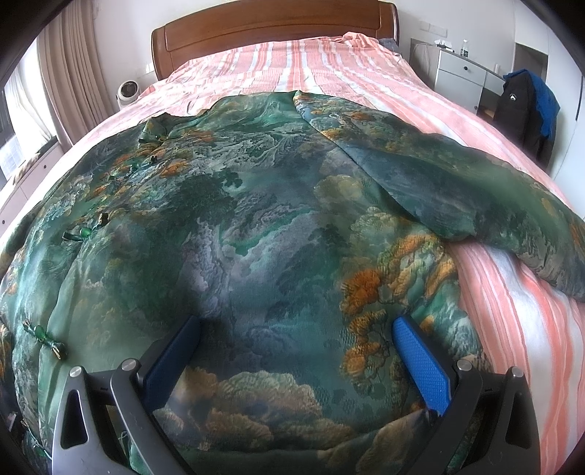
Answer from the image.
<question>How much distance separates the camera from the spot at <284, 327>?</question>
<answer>Maybe 84 millimetres.</answer>
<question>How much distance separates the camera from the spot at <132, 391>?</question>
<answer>Maybe 41 millimetres.</answer>
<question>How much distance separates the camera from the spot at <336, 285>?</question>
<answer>Maybe 88 millimetres.</answer>
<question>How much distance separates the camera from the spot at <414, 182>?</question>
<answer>Maybe 113 millimetres.</answer>
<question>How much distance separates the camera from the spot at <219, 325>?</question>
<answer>Maybe 88 millimetres.</answer>
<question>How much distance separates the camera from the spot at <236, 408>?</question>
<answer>Maybe 68 millimetres.</answer>
